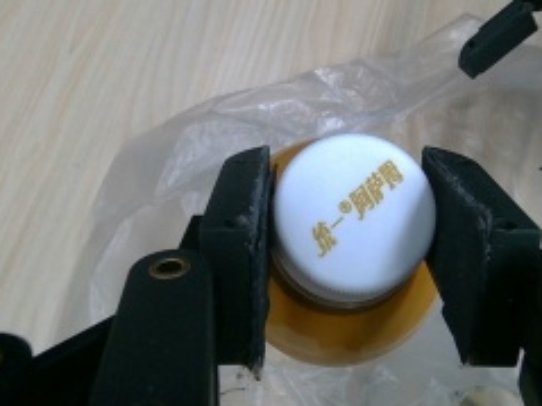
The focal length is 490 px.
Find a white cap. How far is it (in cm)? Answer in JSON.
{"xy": [354, 212], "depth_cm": 9.0}
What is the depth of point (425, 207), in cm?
9.2
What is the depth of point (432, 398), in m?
0.269
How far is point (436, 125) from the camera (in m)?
0.332
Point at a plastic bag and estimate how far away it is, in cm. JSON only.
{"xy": [402, 96], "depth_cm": 33.7}
